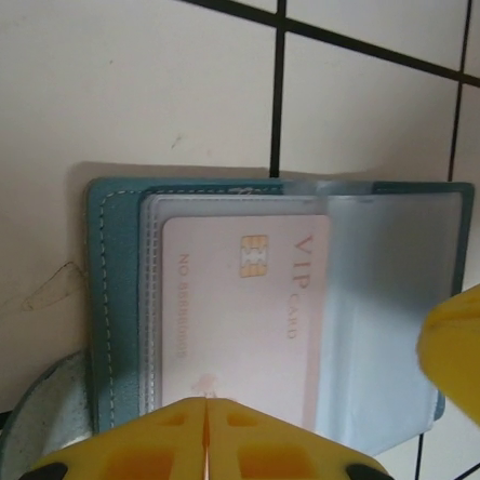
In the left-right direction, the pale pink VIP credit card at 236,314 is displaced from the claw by 0.8 centimeters right.
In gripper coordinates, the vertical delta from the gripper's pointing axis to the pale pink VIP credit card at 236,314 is 0.8 centimeters up.
